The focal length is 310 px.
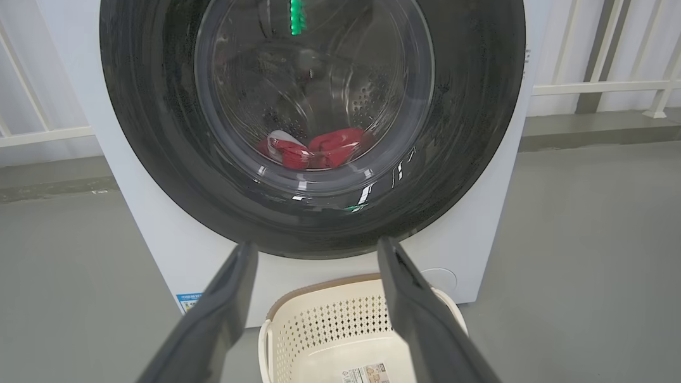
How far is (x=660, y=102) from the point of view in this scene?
142.3 cm

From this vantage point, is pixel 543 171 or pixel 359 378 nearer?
pixel 359 378

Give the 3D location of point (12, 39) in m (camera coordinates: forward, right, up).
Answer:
(1.003, -1.138, 0.535)

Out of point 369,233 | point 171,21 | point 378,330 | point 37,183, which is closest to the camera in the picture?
point 171,21

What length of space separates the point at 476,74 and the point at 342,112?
0.200 meters

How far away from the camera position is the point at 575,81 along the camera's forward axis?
4.699ft

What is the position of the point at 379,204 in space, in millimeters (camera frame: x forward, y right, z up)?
(444, 54, -19)

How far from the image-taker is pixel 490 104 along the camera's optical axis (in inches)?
15.14

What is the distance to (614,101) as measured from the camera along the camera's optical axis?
1.513 metres

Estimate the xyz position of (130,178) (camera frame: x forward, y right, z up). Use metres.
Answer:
(0.424, -0.298, 0.019)

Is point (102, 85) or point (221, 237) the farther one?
point (221, 237)

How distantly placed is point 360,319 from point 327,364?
0.103 meters

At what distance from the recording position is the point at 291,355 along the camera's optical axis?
1.769ft

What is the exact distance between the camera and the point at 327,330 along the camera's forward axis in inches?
22.47

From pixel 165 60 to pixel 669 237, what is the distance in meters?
1.201

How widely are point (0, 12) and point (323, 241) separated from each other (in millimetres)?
1406

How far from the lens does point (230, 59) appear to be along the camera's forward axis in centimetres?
41.0

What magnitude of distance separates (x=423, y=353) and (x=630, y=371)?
70.8 cm

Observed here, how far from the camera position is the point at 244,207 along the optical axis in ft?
1.419

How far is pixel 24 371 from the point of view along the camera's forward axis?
54.4 centimetres

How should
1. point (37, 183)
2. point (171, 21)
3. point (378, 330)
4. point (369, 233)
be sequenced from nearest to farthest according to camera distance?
point (171, 21) → point (369, 233) → point (378, 330) → point (37, 183)

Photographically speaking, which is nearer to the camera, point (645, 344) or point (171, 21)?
point (171, 21)

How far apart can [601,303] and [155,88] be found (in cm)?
89.0
